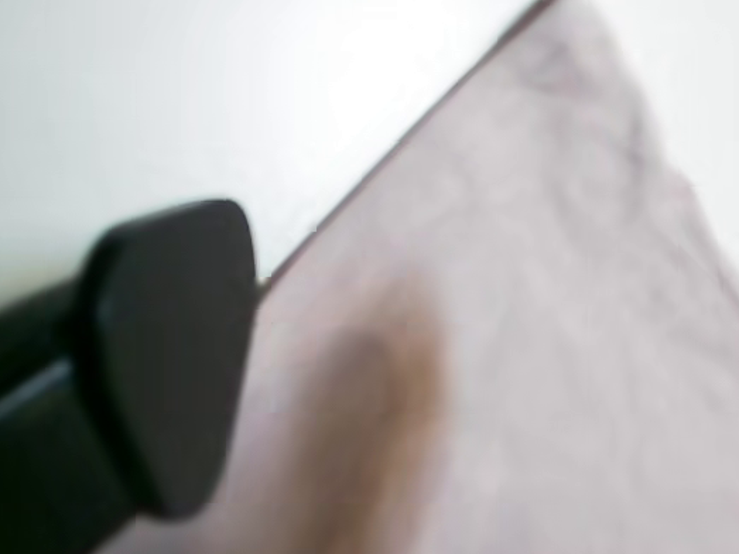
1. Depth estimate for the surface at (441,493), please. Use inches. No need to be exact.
~8 in.
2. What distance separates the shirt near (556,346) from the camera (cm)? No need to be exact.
~20 cm.
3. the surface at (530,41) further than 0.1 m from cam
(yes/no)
Yes.
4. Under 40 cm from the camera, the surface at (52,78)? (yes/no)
Yes.
